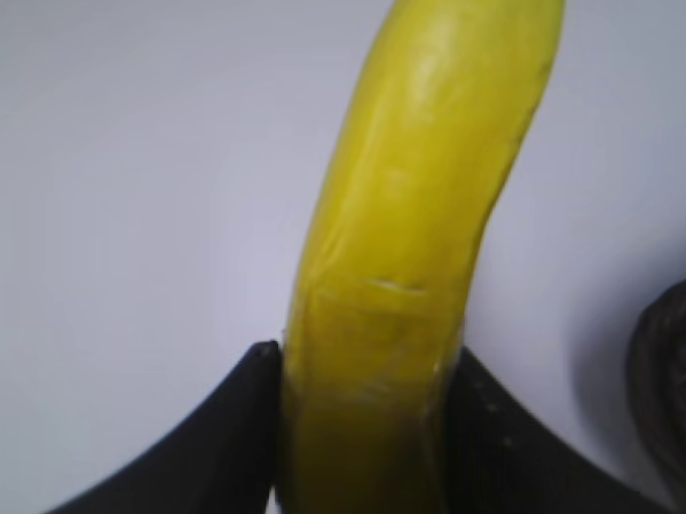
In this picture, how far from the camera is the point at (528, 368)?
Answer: It's 11.3 in away.
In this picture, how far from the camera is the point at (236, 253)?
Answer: It's 12.4 in away.
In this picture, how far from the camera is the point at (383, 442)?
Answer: It's 3.8 in away.
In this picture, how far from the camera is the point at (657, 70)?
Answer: It's 12.3 in away.
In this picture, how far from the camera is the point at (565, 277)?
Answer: It's 11.6 in away.
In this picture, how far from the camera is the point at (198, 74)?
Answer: It's 13.3 in away.
